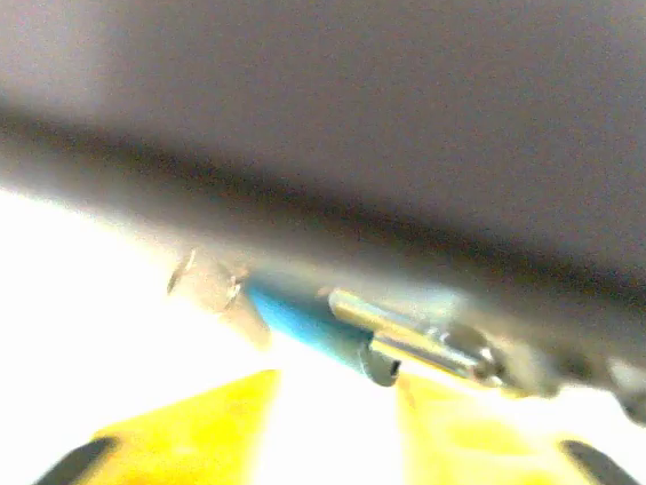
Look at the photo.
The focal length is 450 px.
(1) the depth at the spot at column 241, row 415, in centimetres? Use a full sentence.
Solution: The spot at column 241, row 415 sits 7.3 centimetres from the camera.
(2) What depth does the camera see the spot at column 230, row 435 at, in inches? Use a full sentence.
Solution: Along the camera's viewing axis, the spot at column 230, row 435 is 2.7 inches out.
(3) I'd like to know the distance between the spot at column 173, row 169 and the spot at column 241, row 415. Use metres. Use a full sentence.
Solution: Between the spot at column 173, row 169 and the spot at column 241, row 415, the distance is 0.050 metres.
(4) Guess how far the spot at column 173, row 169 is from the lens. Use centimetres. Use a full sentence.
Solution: Seen from the camera, the spot at column 173, row 169 lies at a depth of 9.2 centimetres.
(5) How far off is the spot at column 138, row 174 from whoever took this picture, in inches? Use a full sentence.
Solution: Looking through the camera, the spot at column 138, row 174 is about 3.7 inches away.
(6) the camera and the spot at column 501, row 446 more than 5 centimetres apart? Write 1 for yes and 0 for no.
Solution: 1
